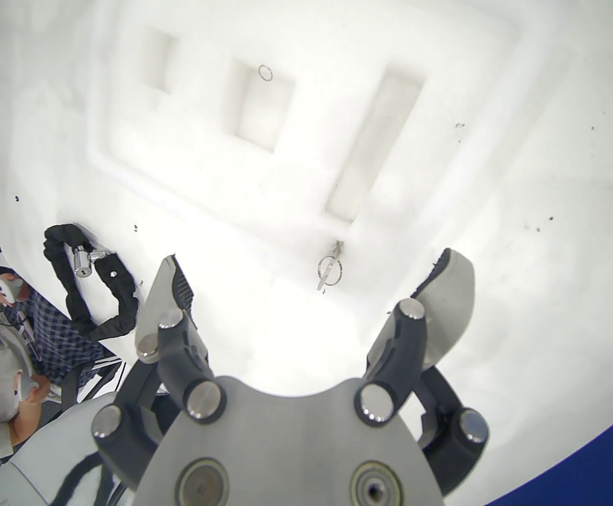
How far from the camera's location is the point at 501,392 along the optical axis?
19.1 cm

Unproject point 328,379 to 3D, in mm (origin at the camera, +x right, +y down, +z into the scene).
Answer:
(32, 156, 254)

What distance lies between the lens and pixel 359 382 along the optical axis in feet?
0.203

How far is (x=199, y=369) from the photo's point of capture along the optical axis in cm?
6.7

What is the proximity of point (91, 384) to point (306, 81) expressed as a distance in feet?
3.570

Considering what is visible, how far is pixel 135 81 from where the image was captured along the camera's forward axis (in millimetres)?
196

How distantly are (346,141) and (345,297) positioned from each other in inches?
5.37

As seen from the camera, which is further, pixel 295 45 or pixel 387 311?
pixel 387 311

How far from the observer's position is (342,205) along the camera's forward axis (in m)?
0.166

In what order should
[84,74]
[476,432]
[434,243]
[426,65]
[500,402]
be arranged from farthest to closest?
[84,74]
[500,402]
[434,243]
[426,65]
[476,432]

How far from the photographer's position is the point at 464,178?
0.474 ft

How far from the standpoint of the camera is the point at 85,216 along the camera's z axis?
306 millimetres

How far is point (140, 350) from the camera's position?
0.261ft

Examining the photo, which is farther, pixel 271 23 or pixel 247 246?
pixel 247 246

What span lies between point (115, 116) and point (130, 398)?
26.7cm

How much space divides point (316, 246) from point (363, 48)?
13.2 centimetres

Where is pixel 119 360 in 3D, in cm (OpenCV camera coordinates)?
(-61.6, 40.6, 74.5)
